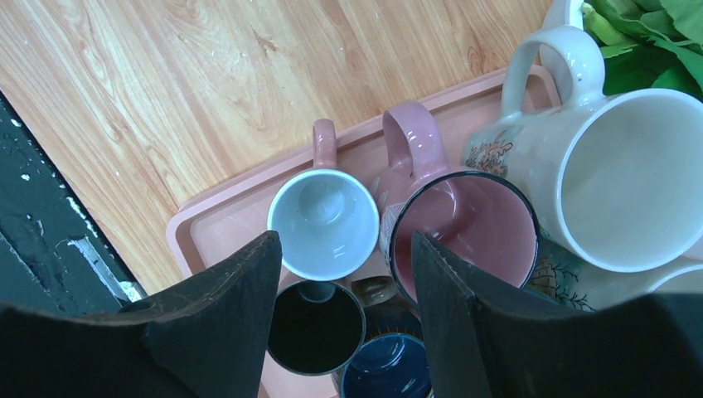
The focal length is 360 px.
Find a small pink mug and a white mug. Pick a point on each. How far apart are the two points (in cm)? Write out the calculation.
Small pink mug: at (458, 203), depth ≈ 30.0 cm
White mug: at (598, 157), depth ≈ 24.5 cm
Gap across the image ≈ 8.8 cm
Depth gap = 30.0 - 24.5 = 5.5 cm
Straight-line distance = √(gap across the image² + depth gap²) = √(8.8² + 5.5²) = 10.4 cm
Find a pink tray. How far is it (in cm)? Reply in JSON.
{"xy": [218, 221], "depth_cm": 29.8}
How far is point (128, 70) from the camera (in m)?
0.29
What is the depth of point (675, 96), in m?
0.17
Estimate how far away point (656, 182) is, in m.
0.21
